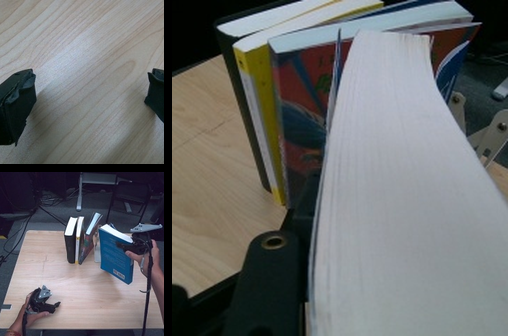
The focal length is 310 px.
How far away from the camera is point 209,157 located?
44.5cm

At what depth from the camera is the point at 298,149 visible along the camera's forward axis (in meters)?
0.284

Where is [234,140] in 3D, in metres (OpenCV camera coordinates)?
(-0.158, -0.041, 0.466)

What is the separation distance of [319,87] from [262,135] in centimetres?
9.2

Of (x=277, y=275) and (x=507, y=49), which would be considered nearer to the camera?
(x=277, y=275)

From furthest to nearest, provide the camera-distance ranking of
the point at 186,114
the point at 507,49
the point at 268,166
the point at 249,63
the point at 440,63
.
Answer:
1. the point at 507,49
2. the point at 186,114
3. the point at 268,166
4. the point at 440,63
5. the point at 249,63

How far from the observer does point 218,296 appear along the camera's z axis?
2.71 inches

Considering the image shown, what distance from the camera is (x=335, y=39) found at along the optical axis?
203mm

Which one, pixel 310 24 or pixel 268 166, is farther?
pixel 268 166

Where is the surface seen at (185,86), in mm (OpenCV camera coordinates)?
(-267, -142, 540)

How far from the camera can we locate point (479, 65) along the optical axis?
5.727 feet

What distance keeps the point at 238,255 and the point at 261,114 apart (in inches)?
7.02

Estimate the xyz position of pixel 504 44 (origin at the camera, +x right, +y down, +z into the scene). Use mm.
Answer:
(1050, -792, 1878)

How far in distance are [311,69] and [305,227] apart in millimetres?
159

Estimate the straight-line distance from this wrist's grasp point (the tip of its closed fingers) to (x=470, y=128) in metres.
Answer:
1.454

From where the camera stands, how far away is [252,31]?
0.252 metres

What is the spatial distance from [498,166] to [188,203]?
1.450 ft

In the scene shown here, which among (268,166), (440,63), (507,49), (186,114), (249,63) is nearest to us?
(249,63)

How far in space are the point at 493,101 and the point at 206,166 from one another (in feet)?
5.011

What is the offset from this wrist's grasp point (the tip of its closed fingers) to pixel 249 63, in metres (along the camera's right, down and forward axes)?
(-0.082, -0.085, 0.119)

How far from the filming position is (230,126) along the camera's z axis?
1.586 feet

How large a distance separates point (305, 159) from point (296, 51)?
0.125m

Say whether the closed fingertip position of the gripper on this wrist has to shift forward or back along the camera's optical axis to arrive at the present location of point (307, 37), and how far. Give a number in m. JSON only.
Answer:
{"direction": "forward", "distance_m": 0.091}

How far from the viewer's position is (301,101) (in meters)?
0.235

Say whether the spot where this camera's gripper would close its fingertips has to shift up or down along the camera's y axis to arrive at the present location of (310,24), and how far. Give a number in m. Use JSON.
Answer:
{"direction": "up", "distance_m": 0.125}

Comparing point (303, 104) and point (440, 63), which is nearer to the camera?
point (303, 104)

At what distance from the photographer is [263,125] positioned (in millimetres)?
282
